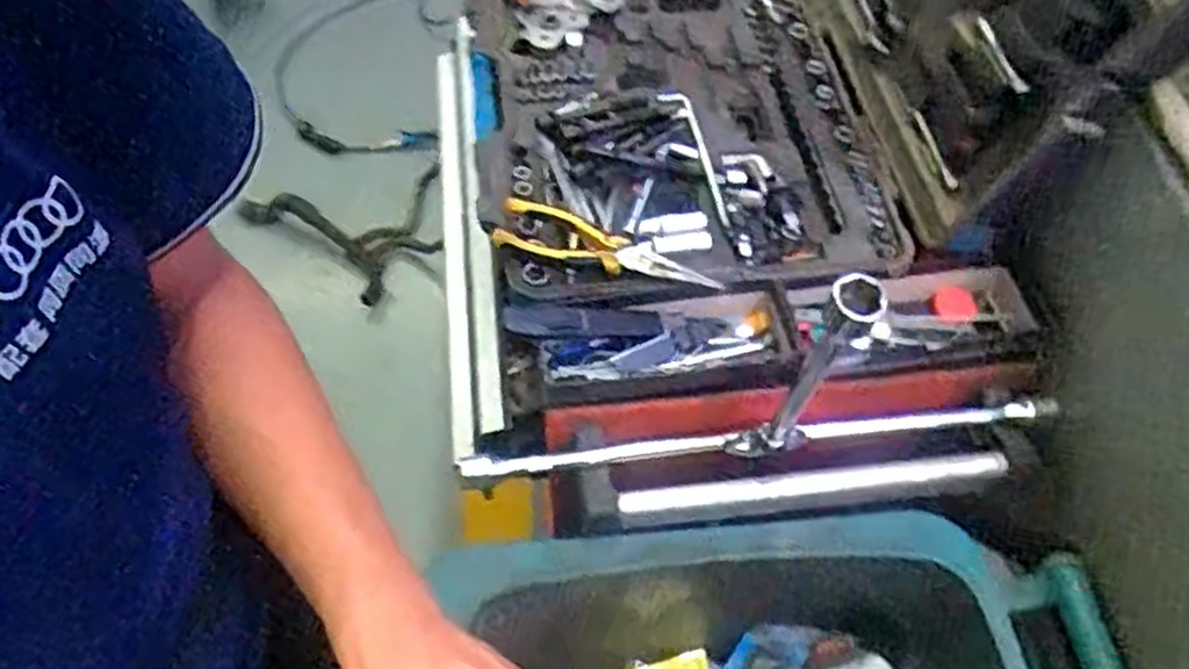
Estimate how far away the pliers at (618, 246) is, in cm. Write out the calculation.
Opposite edges: (491, 230), (724, 288)
Actual size across the line of sight ≈ 20.2 cm
Apparent size = sqrt((724 - 491)^2 + (288 - 230)^2) = 240 px
Focal length ≈ 830 px
Distance from the camera = focal length * actual size / apparent size = 830 * 20.2 / 240 = 69.9 cm
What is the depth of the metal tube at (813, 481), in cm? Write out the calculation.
Opposite edges: (618, 505), (1007, 463)
Actual size across the line of sight ≈ 31.9 cm
Apparent size = sqrt((1007 - 618)^2 + (505 - 463)^2) = 391 px
Distance from the camera = focal length * actual size / apparent size = 830 * 31.9 / 391 = 67.7 cm
